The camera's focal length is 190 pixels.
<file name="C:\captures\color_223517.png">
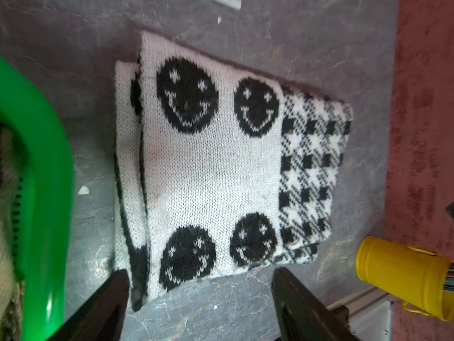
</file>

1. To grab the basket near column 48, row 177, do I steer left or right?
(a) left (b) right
a
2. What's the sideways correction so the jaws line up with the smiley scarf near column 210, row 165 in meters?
0.010 m to the right
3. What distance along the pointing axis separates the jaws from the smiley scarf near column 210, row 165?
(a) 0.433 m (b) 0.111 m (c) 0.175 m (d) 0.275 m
b
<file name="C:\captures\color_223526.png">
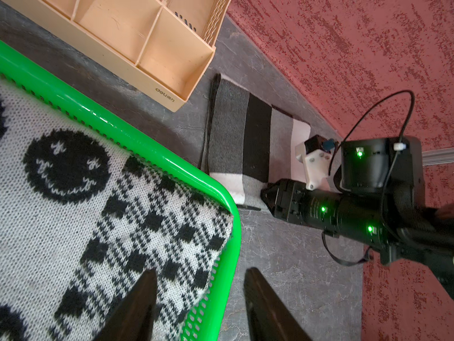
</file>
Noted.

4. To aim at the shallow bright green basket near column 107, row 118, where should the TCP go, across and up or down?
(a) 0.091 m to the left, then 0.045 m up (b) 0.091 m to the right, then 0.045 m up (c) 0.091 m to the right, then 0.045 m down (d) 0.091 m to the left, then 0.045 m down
a
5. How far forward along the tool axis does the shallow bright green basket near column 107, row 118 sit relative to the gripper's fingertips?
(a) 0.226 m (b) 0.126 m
b
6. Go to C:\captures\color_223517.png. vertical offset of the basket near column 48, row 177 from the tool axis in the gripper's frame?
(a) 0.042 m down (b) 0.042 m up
b
